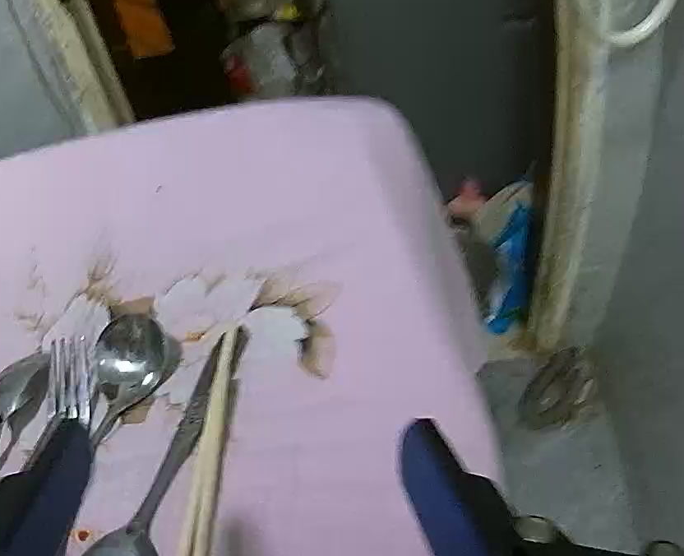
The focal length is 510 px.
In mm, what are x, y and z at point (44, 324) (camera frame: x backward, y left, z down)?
(-266, 177, 28)

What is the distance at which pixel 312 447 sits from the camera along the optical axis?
189 millimetres

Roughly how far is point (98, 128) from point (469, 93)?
0.771 meters

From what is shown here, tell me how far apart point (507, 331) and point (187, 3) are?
120.0 cm

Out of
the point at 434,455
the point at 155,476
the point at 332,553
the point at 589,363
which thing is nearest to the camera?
the point at 434,455

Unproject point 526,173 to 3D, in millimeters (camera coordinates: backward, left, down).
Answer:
(-1141, -449, -245)

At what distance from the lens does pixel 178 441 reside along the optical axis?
19.6 centimetres

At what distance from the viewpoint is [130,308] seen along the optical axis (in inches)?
10.48

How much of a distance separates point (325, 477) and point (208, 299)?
12.3cm

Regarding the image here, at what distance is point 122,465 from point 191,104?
55.58 inches

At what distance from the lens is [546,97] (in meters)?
0.783

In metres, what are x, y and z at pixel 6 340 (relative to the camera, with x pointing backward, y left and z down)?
(-0.259, 0.204, 0.038)

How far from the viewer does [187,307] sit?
0.856 feet

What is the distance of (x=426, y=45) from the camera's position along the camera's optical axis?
3.151 ft

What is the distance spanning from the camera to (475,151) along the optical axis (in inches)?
45.24

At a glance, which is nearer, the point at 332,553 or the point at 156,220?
the point at 332,553

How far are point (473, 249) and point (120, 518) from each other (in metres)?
1.062

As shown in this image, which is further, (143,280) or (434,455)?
(143,280)

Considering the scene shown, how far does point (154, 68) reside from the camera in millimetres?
1326

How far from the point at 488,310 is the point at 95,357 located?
102.7 cm

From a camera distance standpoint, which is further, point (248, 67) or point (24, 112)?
point (248, 67)

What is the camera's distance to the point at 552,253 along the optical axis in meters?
0.894

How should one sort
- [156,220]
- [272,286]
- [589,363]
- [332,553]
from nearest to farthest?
[332,553] → [272,286] → [156,220] → [589,363]
